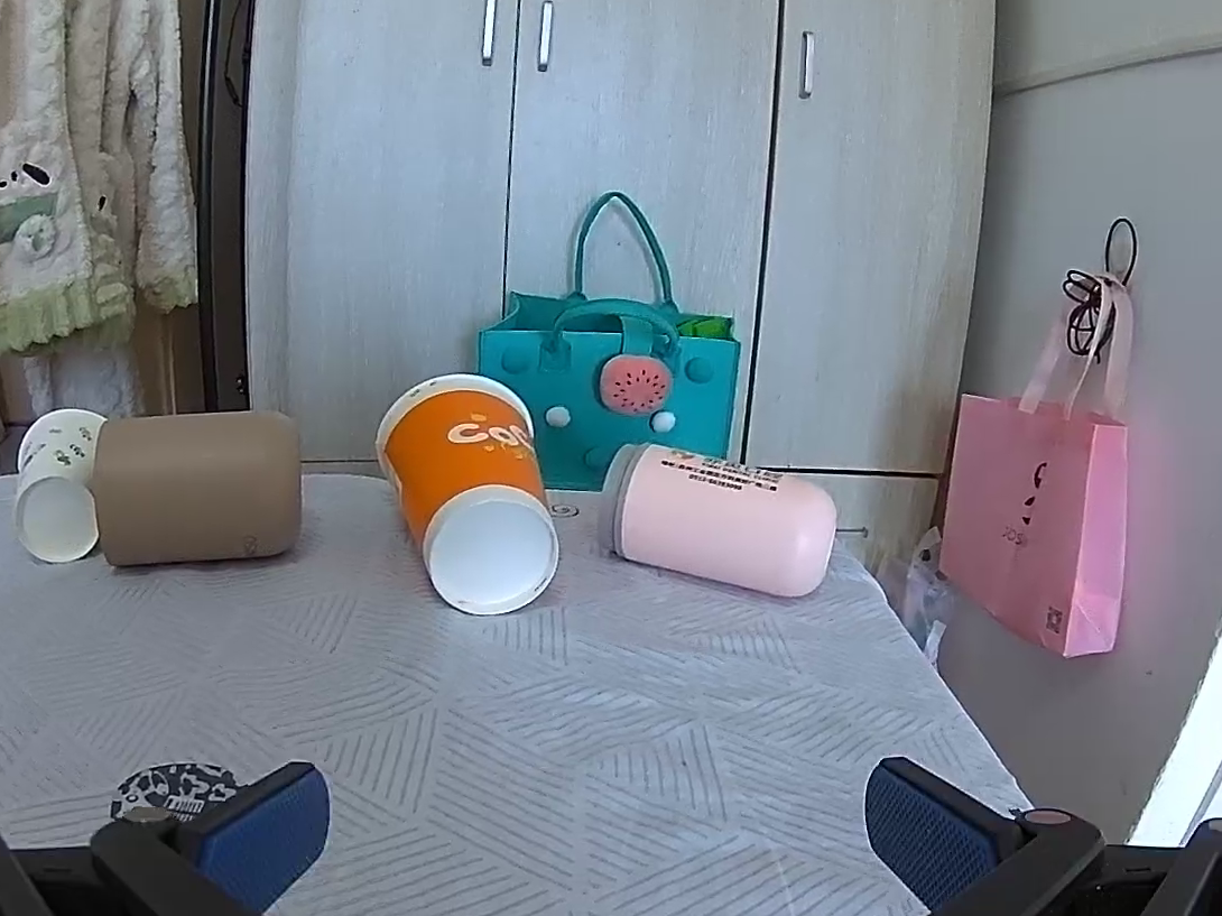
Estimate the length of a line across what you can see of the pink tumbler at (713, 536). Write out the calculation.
True span ≈ 5.9 cm
Opposite edges: (703, 580), (731, 464)
Span in pixels = √((731 - 703)² + (580 - 464)²) = 119 px
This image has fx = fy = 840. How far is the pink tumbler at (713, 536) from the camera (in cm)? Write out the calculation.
Distance from the camera = focal length · true span / span in pixels = 840 · 5.9 / 119 = 41.6 cm
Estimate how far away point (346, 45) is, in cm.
87.0
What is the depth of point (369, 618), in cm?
36.1
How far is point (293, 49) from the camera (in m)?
0.859
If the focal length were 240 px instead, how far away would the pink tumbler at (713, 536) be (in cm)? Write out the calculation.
Distance from the camera = focal length · true span / span in pixels = 240 · 5.9 / 119 = 11.9 cm
